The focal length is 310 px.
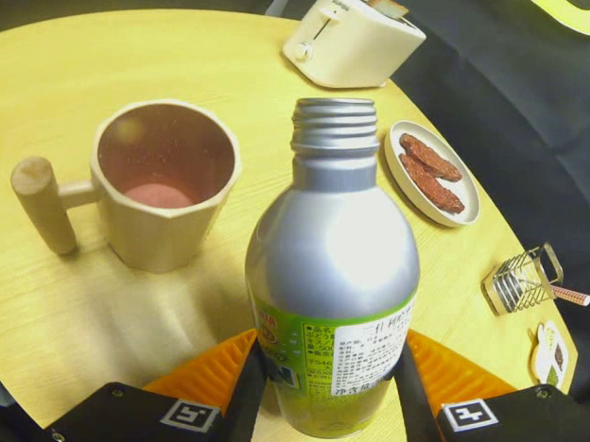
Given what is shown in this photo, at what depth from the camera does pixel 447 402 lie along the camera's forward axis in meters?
0.075

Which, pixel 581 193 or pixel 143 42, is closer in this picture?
pixel 143 42

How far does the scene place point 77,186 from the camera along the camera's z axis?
0.501 ft

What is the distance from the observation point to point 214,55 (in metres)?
0.417

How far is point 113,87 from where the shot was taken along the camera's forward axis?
31.0 cm

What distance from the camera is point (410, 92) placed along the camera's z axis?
0.656 m

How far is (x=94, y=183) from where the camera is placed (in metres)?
0.142

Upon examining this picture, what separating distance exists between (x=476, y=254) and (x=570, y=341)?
1.349 ft

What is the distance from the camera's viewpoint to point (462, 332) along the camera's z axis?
0.297m

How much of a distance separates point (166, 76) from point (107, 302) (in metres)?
0.335

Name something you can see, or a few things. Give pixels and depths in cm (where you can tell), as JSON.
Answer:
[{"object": "patterned coaster", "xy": [550, 353], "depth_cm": 33.6}, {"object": "bottle", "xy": [333, 266], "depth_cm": 8.4}, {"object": "small wire rack", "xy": [522, 280]}, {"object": "cream toaster", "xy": [347, 40], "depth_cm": 34.7}, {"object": "beige cup", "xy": [163, 186], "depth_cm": 23.6}, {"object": "wooden table", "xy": [40, 314]}]

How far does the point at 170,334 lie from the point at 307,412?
0.420ft

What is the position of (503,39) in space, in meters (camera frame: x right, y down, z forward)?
(0.439, -0.458, 0.442)

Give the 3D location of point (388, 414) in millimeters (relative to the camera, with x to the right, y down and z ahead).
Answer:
(75, 197, 213)

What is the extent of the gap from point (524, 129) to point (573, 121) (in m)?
0.123

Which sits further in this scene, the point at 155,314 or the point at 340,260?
the point at 155,314

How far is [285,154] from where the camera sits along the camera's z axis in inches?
13.57

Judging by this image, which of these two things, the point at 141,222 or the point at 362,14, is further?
the point at 362,14
